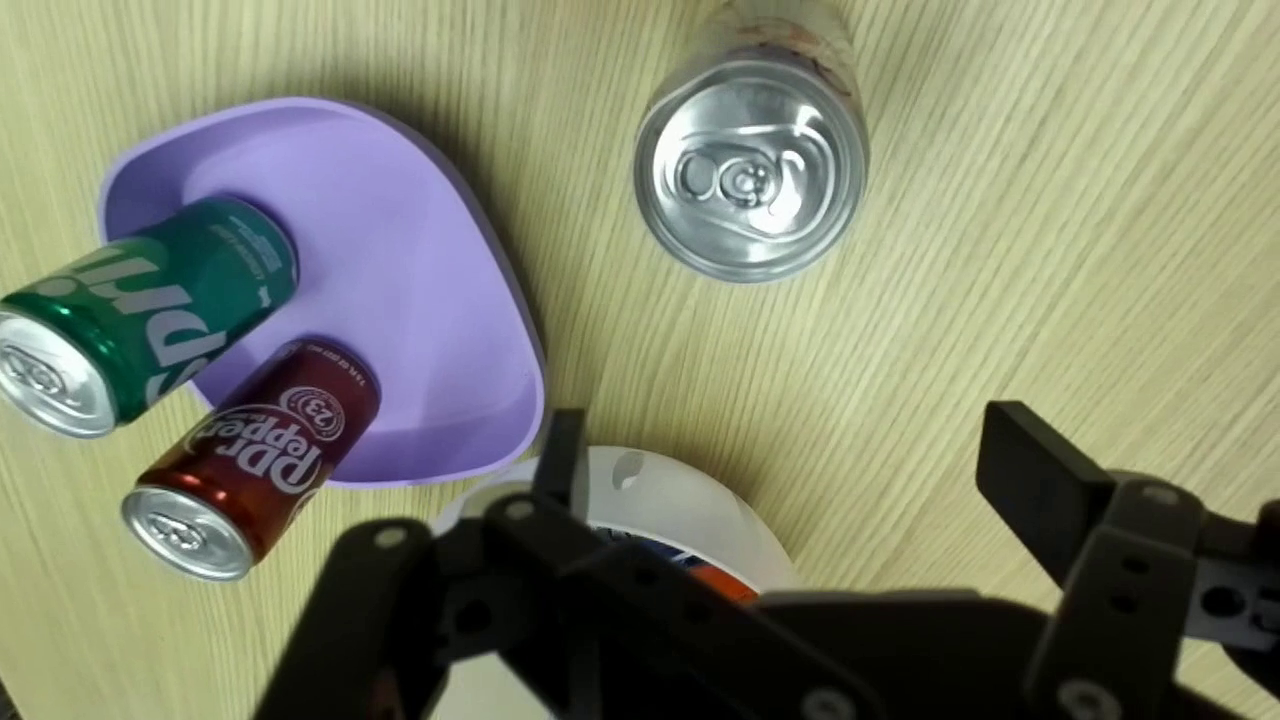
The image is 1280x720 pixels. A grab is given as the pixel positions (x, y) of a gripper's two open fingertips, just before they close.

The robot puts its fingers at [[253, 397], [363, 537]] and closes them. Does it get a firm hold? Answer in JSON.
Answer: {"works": false, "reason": "slips"}

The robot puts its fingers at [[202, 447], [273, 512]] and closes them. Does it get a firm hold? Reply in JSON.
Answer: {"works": false, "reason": "too_narrow"}

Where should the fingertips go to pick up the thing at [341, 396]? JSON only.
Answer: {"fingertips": [[158, 424], [313, 536]]}

